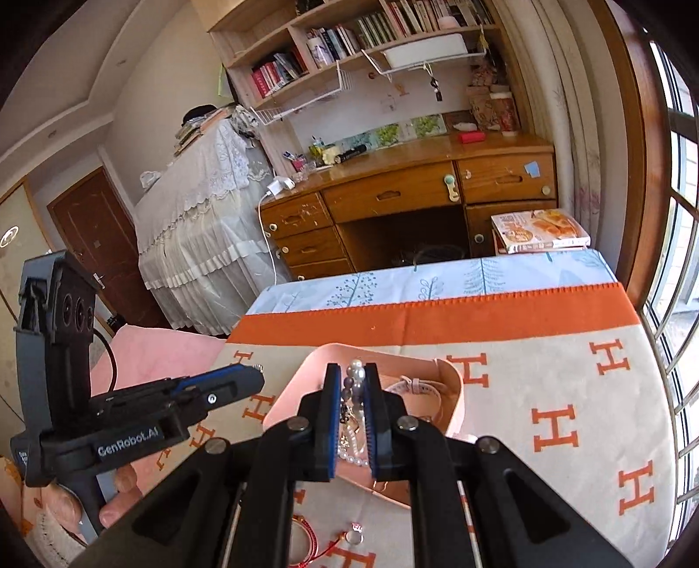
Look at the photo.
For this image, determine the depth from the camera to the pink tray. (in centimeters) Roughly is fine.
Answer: 30
